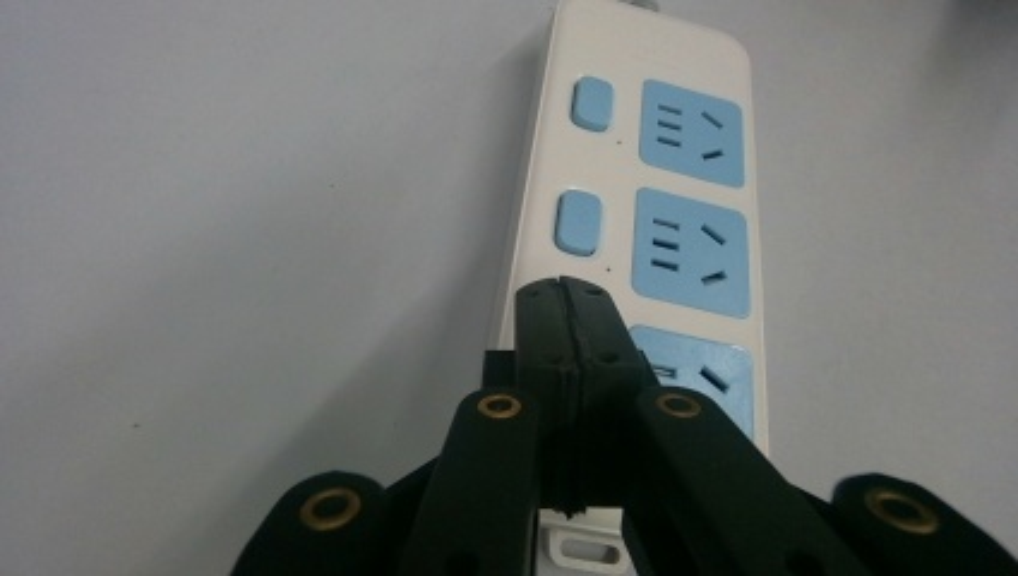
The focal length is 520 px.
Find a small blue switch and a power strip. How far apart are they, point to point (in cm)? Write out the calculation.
Small blue switch: at (577, 222), depth ≈ 13.8 cm
Power strip: at (635, 217), depth ≈ 14.4 cm
Difference in the image plane ≈ 1.7 cm
Depth difference = 14.4 − 13.8 = 0.6 cm
Total distance = √(difference in the image plane² + depth difference²) = √(1.7² + 0.6²) = 1.8 cm
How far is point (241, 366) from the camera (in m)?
0.136
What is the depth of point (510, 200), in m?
0.171
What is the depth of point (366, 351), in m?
0.144
